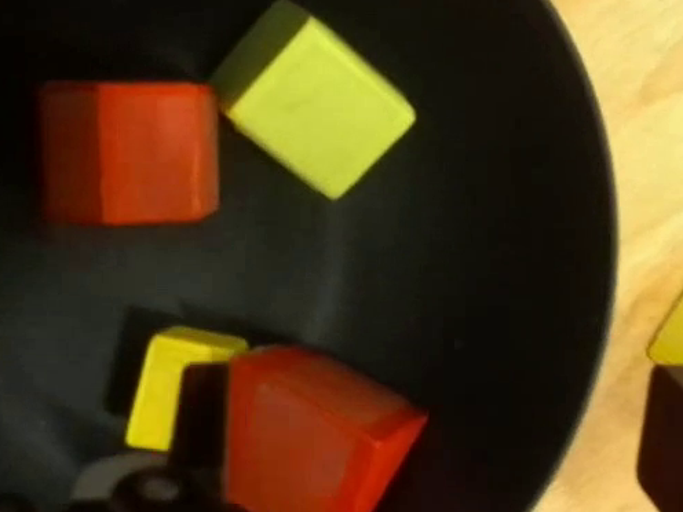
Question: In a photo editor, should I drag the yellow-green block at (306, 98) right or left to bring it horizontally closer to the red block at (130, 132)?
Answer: Left.

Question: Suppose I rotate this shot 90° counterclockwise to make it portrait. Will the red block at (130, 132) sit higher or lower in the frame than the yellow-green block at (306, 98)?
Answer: Lower.

